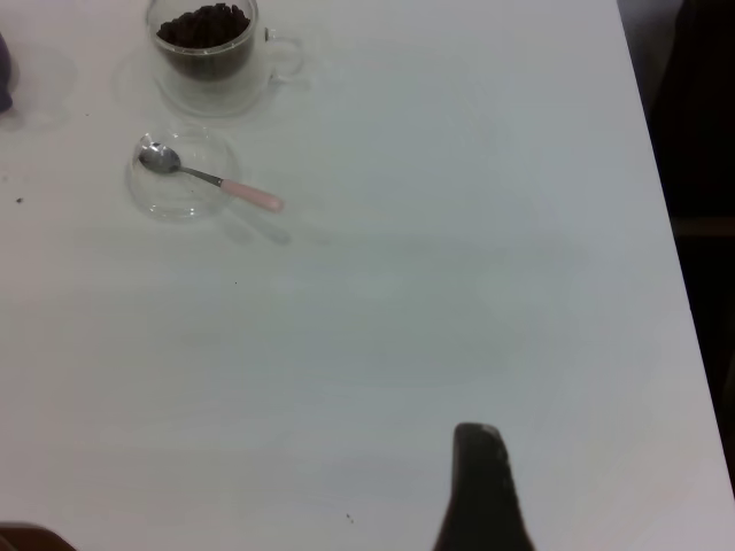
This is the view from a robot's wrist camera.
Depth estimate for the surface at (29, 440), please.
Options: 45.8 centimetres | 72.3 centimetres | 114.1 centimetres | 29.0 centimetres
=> 45.8 centimetres
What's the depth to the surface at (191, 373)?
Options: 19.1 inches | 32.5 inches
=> 19.1 inches
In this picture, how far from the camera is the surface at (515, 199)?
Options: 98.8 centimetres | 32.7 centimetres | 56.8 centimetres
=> 56.8 centimetres
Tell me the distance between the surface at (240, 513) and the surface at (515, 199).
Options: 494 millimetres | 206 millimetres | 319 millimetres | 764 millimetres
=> 319 millimetres
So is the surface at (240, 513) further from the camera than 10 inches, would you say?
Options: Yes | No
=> Yes
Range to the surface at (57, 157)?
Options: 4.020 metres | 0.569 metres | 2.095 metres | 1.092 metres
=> 0.569 metres
